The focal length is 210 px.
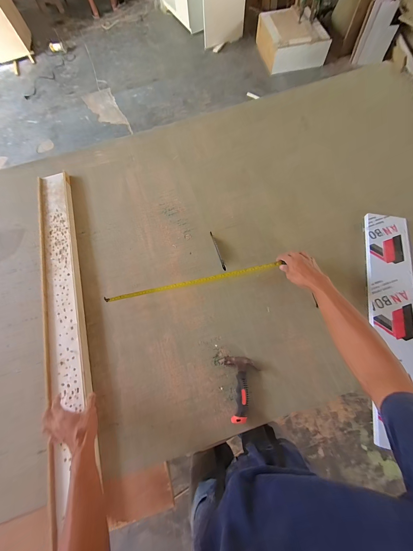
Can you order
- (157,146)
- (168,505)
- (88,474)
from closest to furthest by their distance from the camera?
(88,474) → (168,505) → (157,146)

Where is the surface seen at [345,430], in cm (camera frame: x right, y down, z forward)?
(75.2, 83.9, 112.7)

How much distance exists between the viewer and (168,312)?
0.655 metres

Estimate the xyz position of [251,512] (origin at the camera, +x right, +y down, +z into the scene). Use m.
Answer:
(0.074, 0.386, 0.340)

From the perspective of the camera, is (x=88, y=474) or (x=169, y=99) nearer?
(x=88, y=474)

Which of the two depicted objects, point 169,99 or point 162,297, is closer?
point 162,297

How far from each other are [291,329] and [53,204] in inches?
38.01

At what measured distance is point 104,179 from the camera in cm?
86.3

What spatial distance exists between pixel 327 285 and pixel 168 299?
0.449m

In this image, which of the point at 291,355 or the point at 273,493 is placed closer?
the point at 273,493

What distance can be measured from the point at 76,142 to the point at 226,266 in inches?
82.04

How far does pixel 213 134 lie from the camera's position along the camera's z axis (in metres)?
0.950

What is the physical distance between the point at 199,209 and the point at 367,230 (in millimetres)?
581

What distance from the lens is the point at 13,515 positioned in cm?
49.7

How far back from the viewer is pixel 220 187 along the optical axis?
82.0cm

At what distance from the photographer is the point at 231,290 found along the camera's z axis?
66.1cm

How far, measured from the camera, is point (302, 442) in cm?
110.8

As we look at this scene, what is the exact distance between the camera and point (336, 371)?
583mm

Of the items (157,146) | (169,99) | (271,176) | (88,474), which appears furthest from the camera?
(169,99)

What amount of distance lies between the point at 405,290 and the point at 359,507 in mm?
591

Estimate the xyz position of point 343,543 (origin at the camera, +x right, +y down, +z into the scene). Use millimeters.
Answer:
(149, 291, 226)

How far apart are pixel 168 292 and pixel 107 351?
251 millimetres

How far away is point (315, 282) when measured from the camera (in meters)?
0.527
